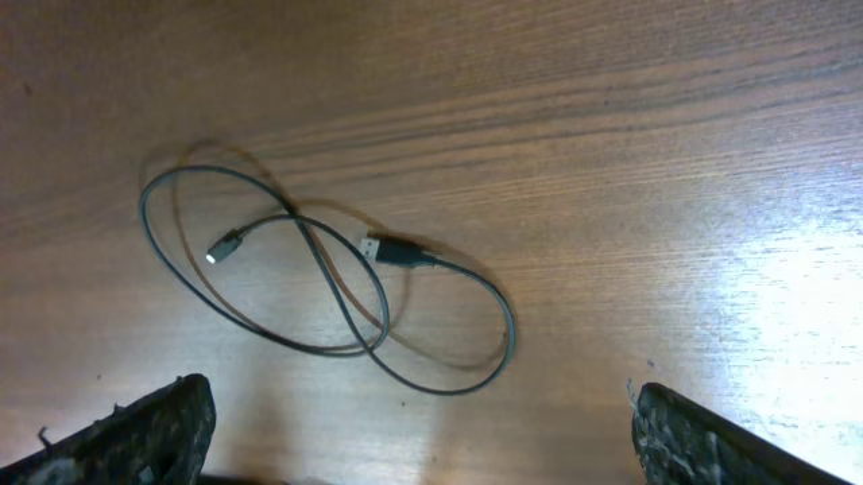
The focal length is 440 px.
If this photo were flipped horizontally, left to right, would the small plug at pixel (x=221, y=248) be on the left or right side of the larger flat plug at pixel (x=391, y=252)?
right
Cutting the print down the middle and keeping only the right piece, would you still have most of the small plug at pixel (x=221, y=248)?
no
